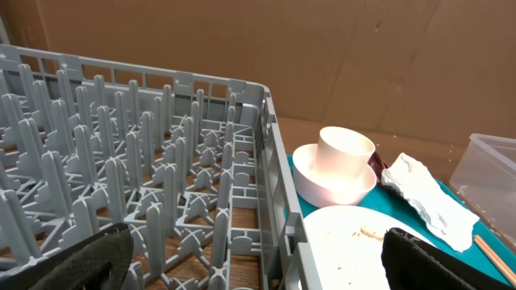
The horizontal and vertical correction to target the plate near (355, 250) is 111 mm right and 167 mm down.
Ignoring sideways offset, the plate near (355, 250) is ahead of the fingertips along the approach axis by 145 mm.
